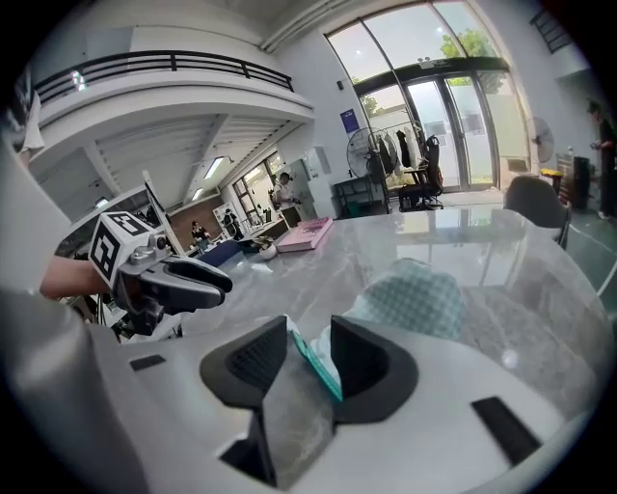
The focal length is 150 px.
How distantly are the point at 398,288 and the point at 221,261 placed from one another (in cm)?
82.7

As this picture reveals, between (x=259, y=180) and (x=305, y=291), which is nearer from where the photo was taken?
(x=305, y=291)

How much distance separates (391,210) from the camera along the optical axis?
252.7cm

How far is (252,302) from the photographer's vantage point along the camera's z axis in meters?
0.326

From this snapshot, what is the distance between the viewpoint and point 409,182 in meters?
2.376

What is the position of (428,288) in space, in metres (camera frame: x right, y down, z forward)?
(0.122, 0.046, 0.121)

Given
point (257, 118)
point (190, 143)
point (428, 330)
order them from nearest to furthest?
point (428, 330) < point (190, 143) < point (257, 118)

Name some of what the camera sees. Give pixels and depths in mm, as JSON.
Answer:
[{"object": "teal zipper tape", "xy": [318, 368], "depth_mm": 135}]

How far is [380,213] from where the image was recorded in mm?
2527

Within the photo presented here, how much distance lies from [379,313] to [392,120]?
355.3 cm

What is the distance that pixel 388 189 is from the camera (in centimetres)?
268.4

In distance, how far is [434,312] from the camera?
0.351ft

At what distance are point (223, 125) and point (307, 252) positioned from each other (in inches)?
108.16

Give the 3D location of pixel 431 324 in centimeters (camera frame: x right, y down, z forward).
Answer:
(11.8, 7.8, 10.5)

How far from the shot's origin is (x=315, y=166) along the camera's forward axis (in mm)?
3065

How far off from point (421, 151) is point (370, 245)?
3021 millimetres

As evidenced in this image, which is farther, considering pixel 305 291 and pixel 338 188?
pixel 338 188

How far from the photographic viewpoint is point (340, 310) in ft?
0.743
